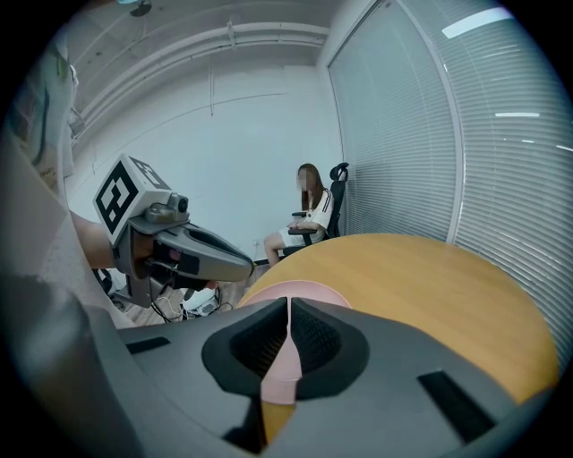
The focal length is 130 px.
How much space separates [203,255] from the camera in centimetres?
11.0

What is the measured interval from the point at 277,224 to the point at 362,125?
141.0 cm

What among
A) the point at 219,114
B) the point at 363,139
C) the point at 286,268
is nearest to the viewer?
the point at 286,268

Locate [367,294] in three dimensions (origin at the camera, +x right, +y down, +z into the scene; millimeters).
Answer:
(218, 177, 315)

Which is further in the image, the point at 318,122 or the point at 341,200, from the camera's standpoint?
the point at 318,122

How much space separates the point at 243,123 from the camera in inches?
51.16

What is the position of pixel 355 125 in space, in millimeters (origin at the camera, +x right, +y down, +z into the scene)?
(657, -994, 1022)

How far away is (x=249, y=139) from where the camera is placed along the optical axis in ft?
4.489

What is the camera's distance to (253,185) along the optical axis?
5.066 ft

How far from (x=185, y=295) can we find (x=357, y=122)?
2.374 m

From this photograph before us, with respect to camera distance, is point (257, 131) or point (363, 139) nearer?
point (363, 139)

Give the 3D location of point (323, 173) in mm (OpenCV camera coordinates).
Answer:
(443, -673, 1539)

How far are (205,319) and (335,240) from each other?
2.176 ft

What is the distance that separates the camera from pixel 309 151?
57.12 inches

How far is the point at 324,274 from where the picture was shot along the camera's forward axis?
432 mm

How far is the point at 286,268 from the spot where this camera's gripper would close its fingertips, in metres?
0.393

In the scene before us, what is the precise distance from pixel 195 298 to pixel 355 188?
1970mm

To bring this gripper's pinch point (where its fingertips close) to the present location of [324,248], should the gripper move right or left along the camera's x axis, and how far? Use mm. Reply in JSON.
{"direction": "right", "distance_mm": 177}

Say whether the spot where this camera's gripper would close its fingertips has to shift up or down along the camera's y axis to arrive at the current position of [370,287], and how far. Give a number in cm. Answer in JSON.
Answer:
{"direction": "down", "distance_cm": 11.4}

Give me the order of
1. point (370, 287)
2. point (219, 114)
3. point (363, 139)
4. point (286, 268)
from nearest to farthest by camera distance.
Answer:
1. point (370, 287)
2. point (286, 268)
3. point (363, 139)
4. point (219, 114)

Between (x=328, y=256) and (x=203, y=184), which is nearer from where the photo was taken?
(x=328, y=256)

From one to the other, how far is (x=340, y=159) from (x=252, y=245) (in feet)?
5.160

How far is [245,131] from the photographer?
4.362ft

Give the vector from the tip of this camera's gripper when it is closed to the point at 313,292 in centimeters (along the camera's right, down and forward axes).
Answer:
(7.3, 10.2, 20.8)

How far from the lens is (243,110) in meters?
1.245

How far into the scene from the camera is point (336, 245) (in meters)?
0.609

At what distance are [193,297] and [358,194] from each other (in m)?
1.948
